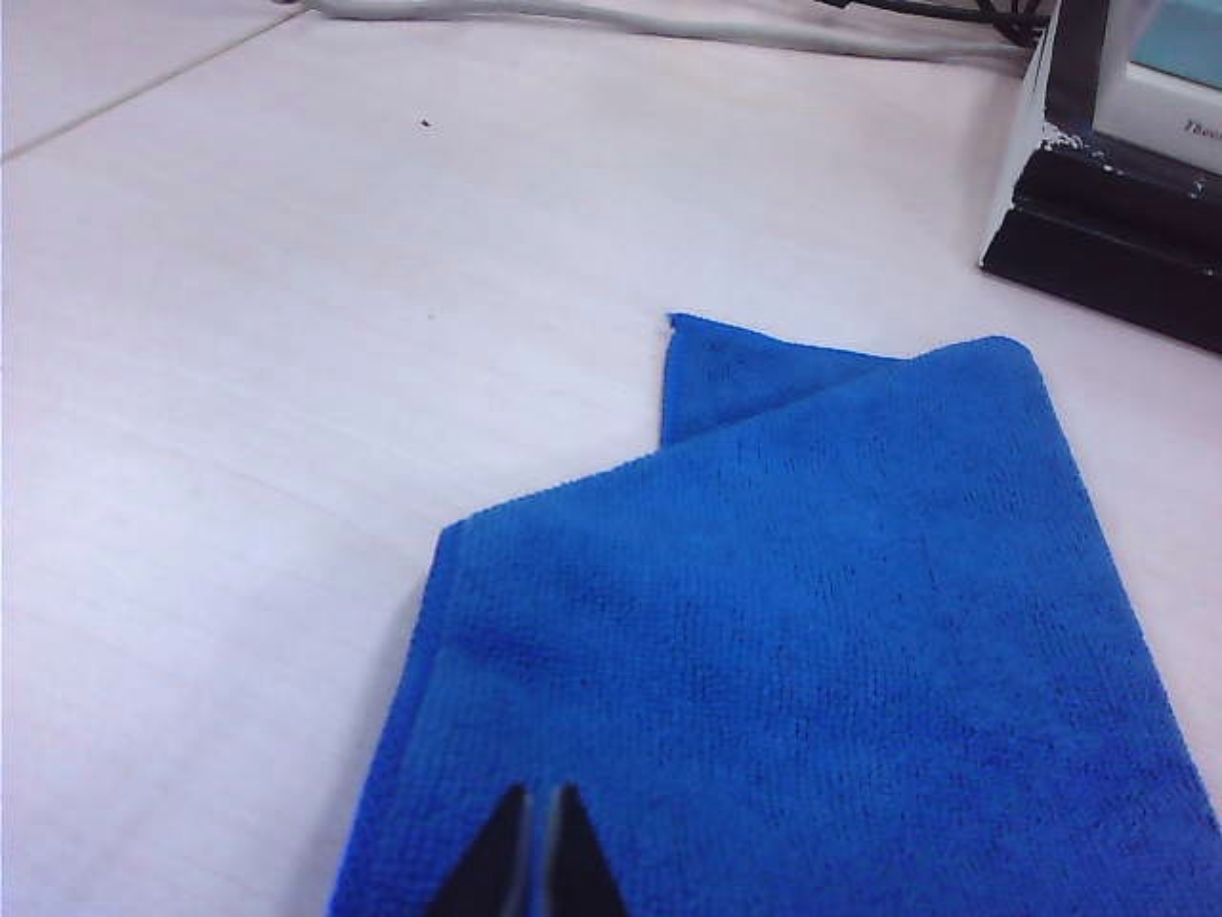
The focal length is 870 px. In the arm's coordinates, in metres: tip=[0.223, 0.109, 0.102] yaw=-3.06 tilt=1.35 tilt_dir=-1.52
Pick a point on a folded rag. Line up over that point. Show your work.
Folded rag: at (823, 629)
Spot straight below the gripper: below the image
Offset right in the image ≈ 0.061 m
Offset up in the image ≈ 0.070 m
Image right, in the arm's axes = (cos(yaw), sin(yaw)) = (cos(-3.06), sin(-3.06)) = (-0.997, -0.082)
Image up, in the arm's axes = (-sin(yaw), cos(yaw)) = (0.082, -0.997)
Move = offset right × image right + offset up × image up = 0.061 × (-0.997, -0.082) + 0.070 × (0.082, -0.997) = (-0.055, -0.075) m
Target = tip + move = (0.223, 0.109) + (-0.055, -0.075) = (0.168, 0.034) m
Length of the move = √((-0.055)² + (-0.075)²) = 0.093 m
Lined up already (within 0.02 m)? 0.093 ≥ 0.02, so no
